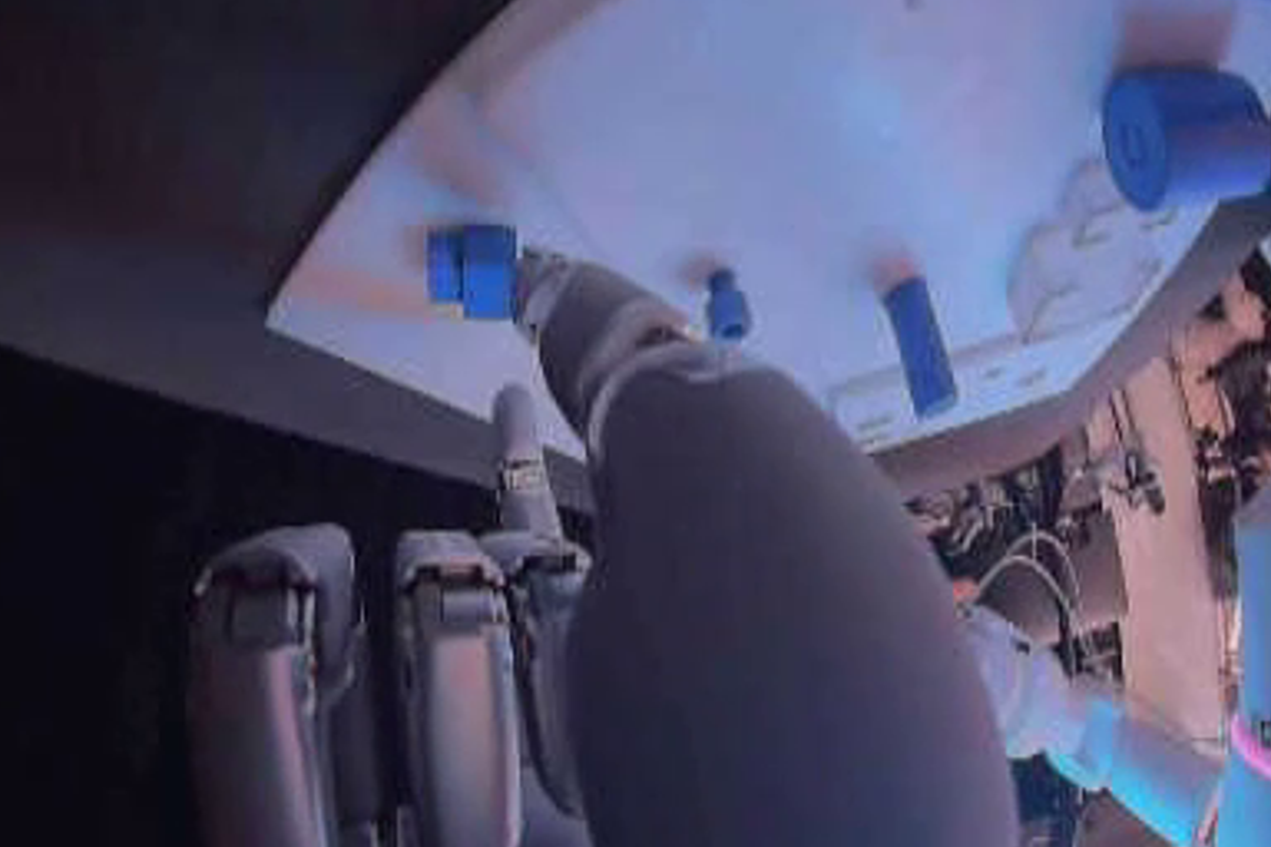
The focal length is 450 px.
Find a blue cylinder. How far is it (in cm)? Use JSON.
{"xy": [908, 306], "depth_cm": 13.0}
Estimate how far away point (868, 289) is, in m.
0.14
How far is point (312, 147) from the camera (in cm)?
8.0
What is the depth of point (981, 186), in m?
0.09
